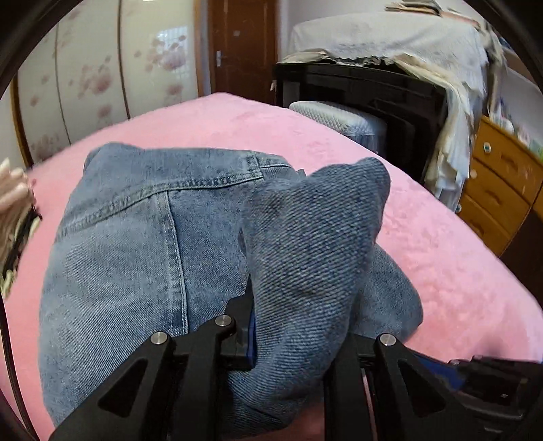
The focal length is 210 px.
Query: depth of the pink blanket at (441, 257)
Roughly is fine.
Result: Approximately 0.17 meters
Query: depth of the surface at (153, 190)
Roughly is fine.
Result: Approximately 0.15 meters
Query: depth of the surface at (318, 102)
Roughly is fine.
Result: Approximately 1.20 meters
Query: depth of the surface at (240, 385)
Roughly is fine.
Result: Approximately 0.06 meters
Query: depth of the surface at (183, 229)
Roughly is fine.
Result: Approximately 0.14 meters
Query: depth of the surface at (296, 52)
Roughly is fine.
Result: Approximately 1.29 meters
